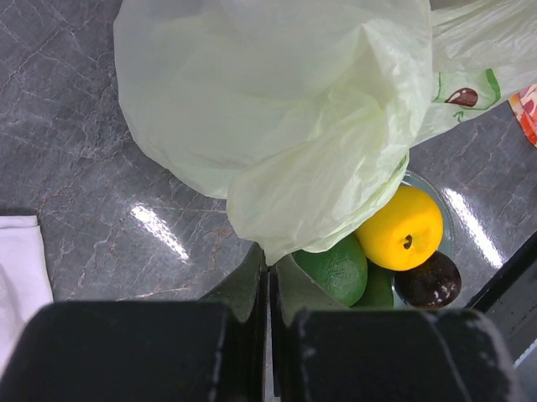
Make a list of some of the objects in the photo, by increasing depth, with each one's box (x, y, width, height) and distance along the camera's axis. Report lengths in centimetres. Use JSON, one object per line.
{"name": "white cloth", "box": [0, 216, 53, 161], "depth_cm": 26.4}
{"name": "green avocado", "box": [293, 234, 75, 73], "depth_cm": 27.8}
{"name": "green avocado", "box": [352, 261, 42, 47], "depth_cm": 31.6}
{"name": "dark brown avocado", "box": [394, 251, 67, 57], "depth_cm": 31.7}
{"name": "clear glass bowl", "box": [392, 171, 63, 137], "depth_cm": 37.7}

